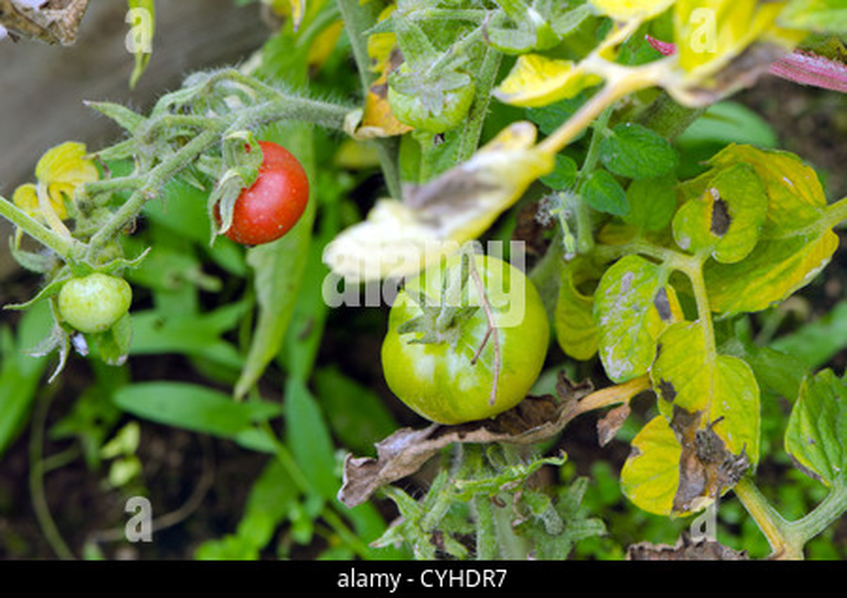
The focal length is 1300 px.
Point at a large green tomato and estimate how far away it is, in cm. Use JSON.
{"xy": [454, 354], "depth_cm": 31.0}
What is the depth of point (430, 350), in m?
0.312
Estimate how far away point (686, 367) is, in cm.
31.2
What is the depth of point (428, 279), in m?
0.315
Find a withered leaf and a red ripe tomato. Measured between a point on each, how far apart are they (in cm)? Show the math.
Withered leaf: at (441, 437), depth ~ 31.9 cm
Red ripe tomato: at (270, 198), depth ~ 31.2 cm
Gap in the image plane ~ 7.1 cm
Depth gap = 31.9 - 31.2 = 0.7 cm
Distance = sqrt(gap in the image plane**2 + depth gap**2) = sqrt(7.1**2 + 0.7**2) = 7.1 cm
